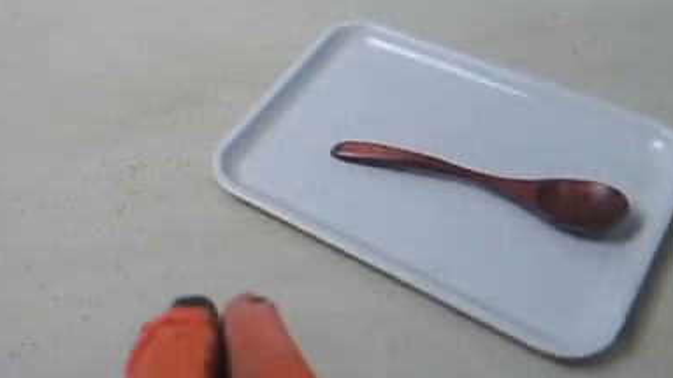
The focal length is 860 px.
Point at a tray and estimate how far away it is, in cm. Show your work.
Position in the image: (552, 289)
Edges: (282, 78), (651, 263)
Apparent size = sqrt((651 - 282)^2 + (263 - 78)^2) = 413 px
Physical size: about 25.8 cm
Depth = focal length * physical size / apparent size = 860 * 25.8 / 413 = 53.7 cm
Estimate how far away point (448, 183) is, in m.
0.549
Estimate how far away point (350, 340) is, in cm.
48.3
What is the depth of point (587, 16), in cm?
64.6
